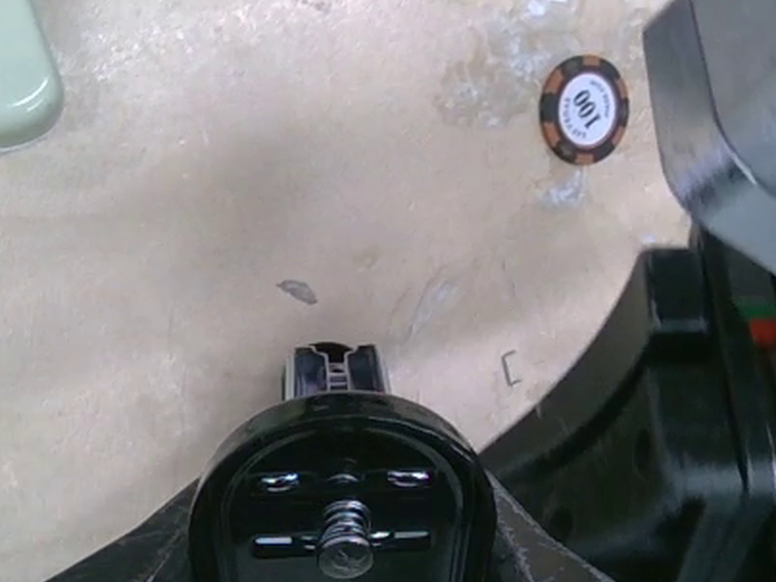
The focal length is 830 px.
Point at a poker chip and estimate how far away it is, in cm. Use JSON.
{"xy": [586, 93], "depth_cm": 30.7}
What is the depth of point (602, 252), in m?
0.329
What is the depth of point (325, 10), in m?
0.260
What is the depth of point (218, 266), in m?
0.262
